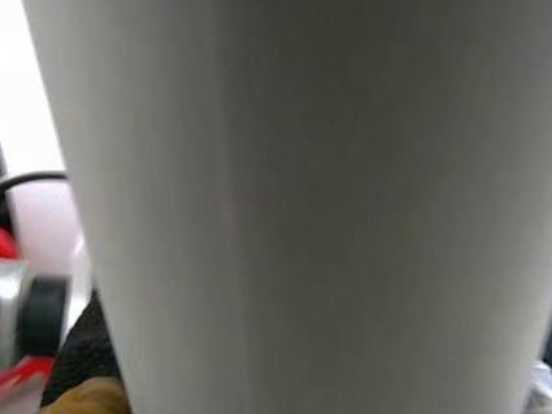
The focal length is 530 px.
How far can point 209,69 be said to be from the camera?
4.9 cm

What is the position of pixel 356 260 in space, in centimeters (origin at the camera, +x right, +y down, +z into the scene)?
(0.8, 0.5, 5.4)

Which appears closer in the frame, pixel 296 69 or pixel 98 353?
pixel 296 69

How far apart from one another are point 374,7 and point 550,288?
42 mm

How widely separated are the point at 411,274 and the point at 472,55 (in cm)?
2.2

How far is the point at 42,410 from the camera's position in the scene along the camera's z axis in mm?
64

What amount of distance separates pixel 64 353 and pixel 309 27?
54mm

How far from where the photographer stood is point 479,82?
1.93 inches

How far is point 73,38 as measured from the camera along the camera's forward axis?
0.054 meters

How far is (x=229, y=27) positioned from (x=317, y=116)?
0.011m

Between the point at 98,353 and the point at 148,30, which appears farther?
the point at 98,353

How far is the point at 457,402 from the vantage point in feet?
0.206

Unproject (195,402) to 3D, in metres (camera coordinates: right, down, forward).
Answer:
(-0.010, 0.023, 0.063)

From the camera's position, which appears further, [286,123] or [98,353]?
[98,353]

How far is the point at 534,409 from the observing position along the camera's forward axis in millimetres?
69

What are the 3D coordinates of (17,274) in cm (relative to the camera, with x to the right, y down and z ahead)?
(-13.9, 3.6, 27.4)

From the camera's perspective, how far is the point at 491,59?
4.8cm

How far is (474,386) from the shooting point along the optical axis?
62mm

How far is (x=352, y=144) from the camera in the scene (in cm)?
5.0
